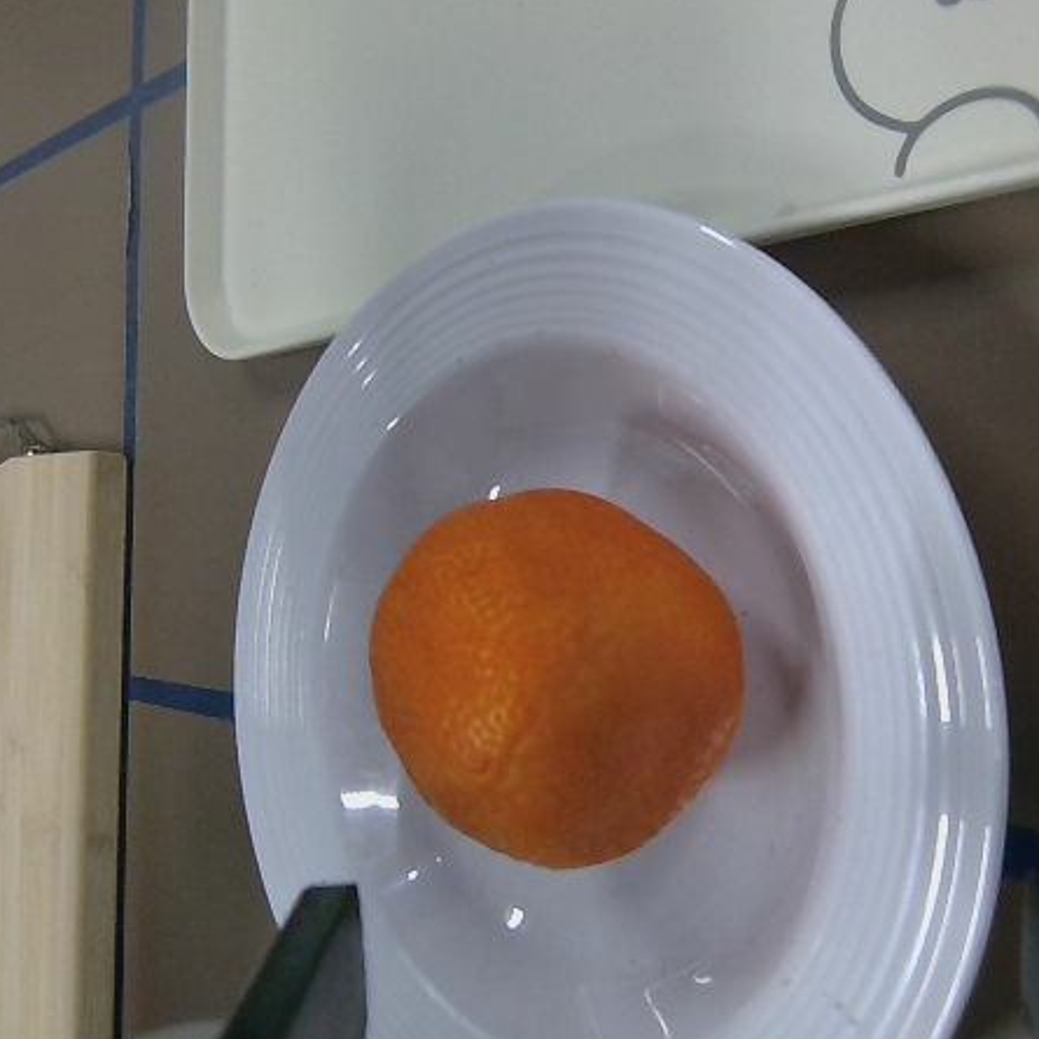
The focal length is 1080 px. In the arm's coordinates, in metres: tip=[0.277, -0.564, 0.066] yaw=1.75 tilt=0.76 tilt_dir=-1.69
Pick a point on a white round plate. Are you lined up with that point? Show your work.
White round plate: at (619, 353)
Going straight down, the gripper lands at: (842, 859)
Offset right in the image ≈ -0.044 m
Offset up in the image ≈ 0.099 m
Image right, in the arm's axes = (cos(yaw), sin(yaw)) = (cos(1.75), sin(1.75)) = (-0.178, 0.984)
Image up, in the arm's axes = (-sin(yaw), cos(yaw)) = (-0.984, -0.178)
Move = offset right * image right + offset up * image up = -0.044 * (-0.178, 0.984) + 0.099 * (-0.984, -0.178) = (-0.090, -0.061) m
New position = tip + move = (0.277, -0.564) + (-0.090, -0.061) = (0.187, -0.625) m
Distance to move = sqrt((-0.090)^2 + (-0.061)^2) = 0.109 m
Lined up (within 0.02 m)? 0.109 >= 0.02, so no
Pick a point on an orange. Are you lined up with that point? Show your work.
Orange: at (559, 652)
Going straight down, the gripper lands at: (842, 859)
Offset right in the image ≈ -0.034 m
Offset up in the image ≈ 0.038 m
Image right, in the arm's axes = (cos(yaw), sin(yaw)) = (cos(1.75), sin(1.75)) = (-0.178, 0.984)
Image up, in the arm's axes = (-sin(yaw), cos(yaw)) = (-0.984, -0.178)
Move = offset right * image right + offset up * image up = -0.034 * (-0.178, 0.984) + 0.038 * (-0.984, -0.178) = (-0.031, -0.040) m
New position = tip + move = (0.277, -0.564) + (-0.031, -0.040) = (0.246, -0.604) m
Distance to move = sqrt((-0.031)^2 + (-0.040)^2) = 0.051 m
Lined up (within 0.02 m)? 0.051 >= 0.02, so no
